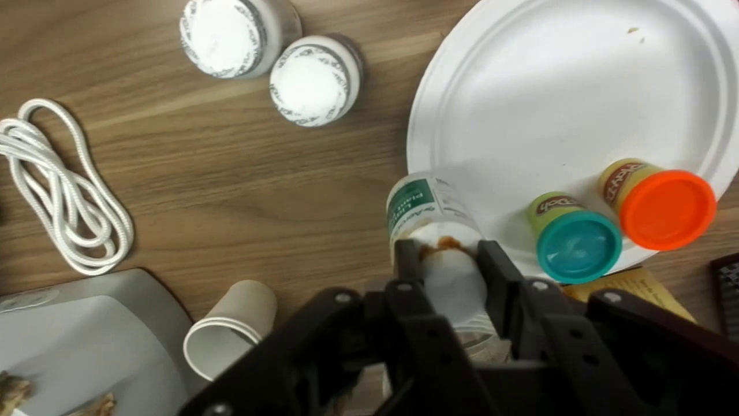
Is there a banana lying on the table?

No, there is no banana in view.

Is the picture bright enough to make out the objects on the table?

Yes, the scene is lit well enough to make out the objects.

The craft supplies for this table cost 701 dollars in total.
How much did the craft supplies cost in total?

701 dollars

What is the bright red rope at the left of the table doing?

The rope is white, and it lies bundled in loops.

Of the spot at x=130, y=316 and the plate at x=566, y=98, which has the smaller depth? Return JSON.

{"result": "plate at x=566, y=98"}

